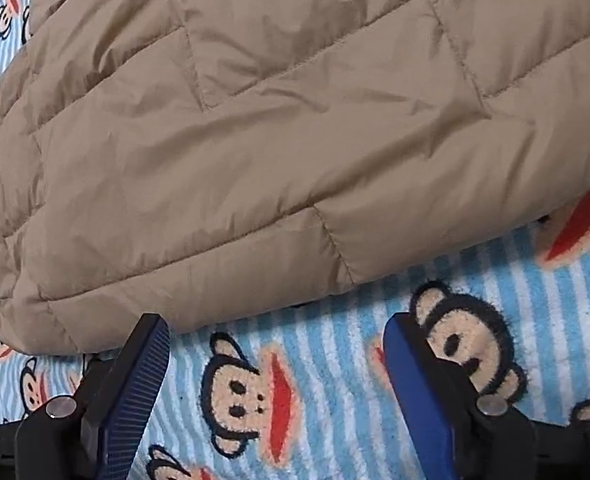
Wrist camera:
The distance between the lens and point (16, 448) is 0.061 m.
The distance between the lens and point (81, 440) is 0.070 m.
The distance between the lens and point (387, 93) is 0.166 m.
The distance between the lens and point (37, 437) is 0.064 m.
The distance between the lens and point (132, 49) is 0.220 m.
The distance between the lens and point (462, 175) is 0.154 m.
